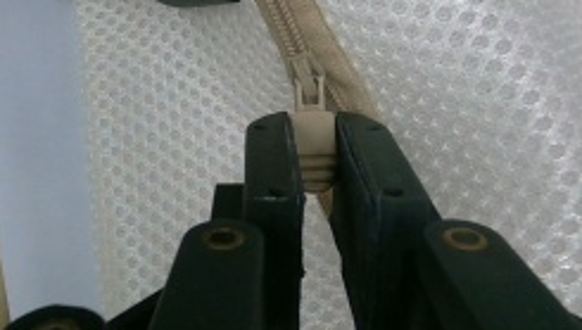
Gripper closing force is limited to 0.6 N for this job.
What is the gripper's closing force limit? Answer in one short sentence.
The closing force limit is 0.6 N.

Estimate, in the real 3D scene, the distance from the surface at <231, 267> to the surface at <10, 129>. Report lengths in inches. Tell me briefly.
My estimate is 4.9in.

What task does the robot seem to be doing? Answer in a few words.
Pulling a zipper

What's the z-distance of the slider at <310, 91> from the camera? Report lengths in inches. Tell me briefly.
3.9in, roughly.

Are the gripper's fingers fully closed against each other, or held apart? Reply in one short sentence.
The fingers are held slightly apart, closed on a tan pull tab between them.

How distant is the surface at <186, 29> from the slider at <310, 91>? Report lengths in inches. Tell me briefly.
I get 2.4in.

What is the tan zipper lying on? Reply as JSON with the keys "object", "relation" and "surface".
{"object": "tan zipper", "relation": "on", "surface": "bubble wrap"}

